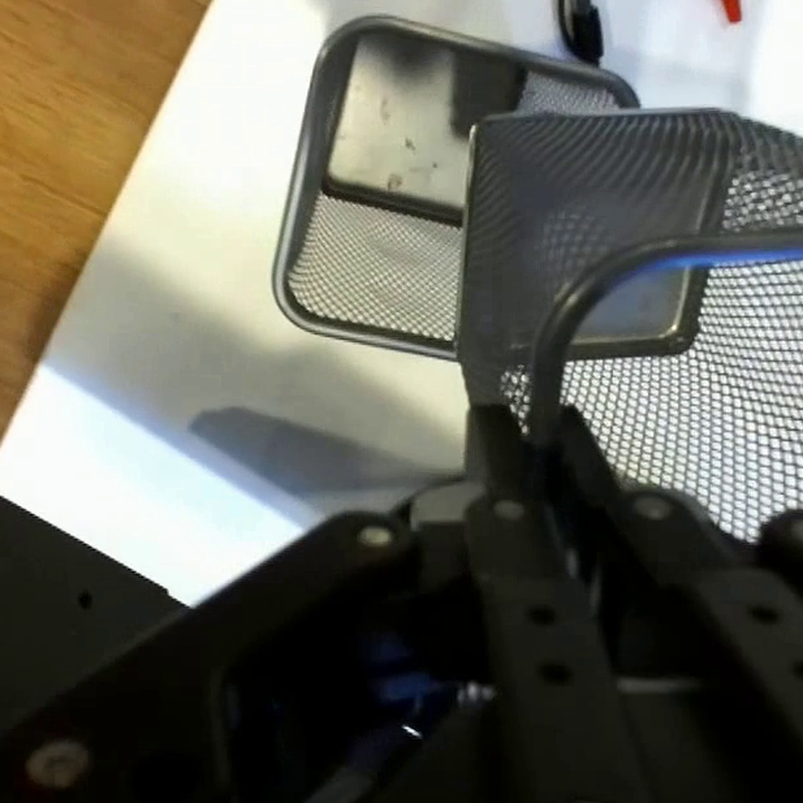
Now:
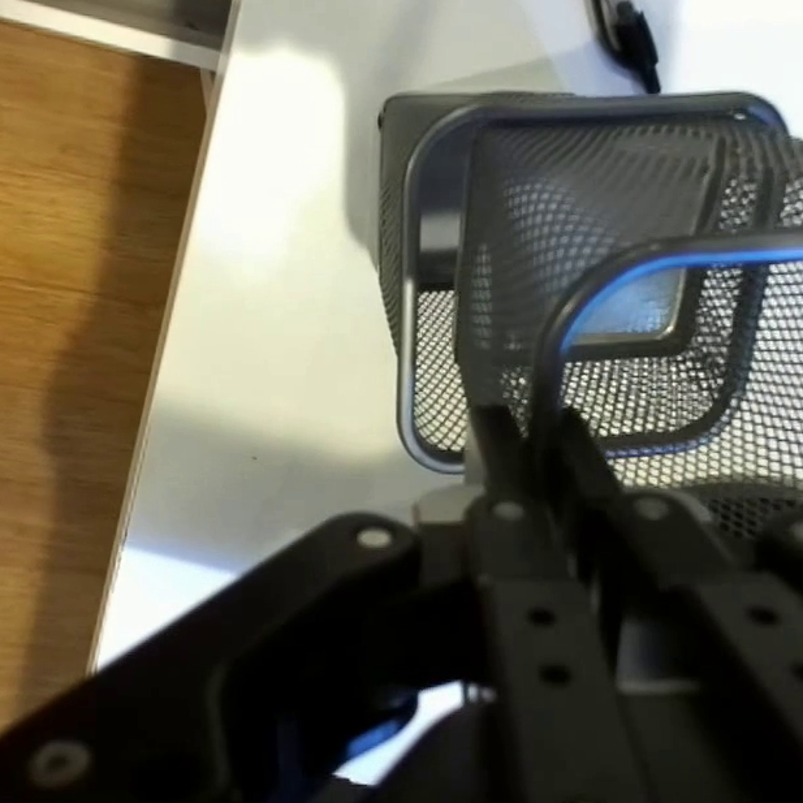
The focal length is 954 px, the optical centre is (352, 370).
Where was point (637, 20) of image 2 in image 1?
[591, 13]
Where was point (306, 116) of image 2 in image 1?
[292, 18]
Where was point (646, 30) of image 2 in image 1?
[597, 24]
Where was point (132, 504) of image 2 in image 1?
[57, 328]
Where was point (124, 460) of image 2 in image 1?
hidden
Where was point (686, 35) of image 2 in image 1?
[634, 43]
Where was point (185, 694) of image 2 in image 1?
on the gripper
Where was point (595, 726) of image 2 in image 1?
on the gripper
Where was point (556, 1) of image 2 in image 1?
out of view
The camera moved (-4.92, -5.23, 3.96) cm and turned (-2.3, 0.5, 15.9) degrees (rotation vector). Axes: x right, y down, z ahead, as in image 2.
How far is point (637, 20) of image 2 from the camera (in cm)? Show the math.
In image 1: (591, 13)
Lens distortion: small
With the camera's turn undone = (591, 13) rotated by (2.3, -0.5, -15.9) degrees = (472, -82)
Disparity in x = 472 - 637 = -165 px
Pixels from centre = 472 - 352 = 120 px
Depth = (focal length * move right - pixels from centre * move ahead) / disparity = (954 * (-4.92) - 120 * 3.96) / (-165) = (-4693.68 - 475.2) / (-165) = -5168.88 / (-165) = 31.3 cm
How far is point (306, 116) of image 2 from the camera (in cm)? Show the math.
In image 1: (292, 18)
Lens distortion: small
With the camera's turn undone = (292, 18) rotated by (2.3, -0.5, -15.9) degrees = (182, 6)
Disparity in x = 182 - 306 = -124 px
Pixels from centre = 182 - 352 = -170 px
Depth = (focal length * move right - pixels from centre * move ahead) / disparity = (954 * (-4.92) - (-170) * 3.96) / (-124) = (-4693.68 - (-673.2)) / (-124) = -4020.48 / (-124) = 32.4 cm
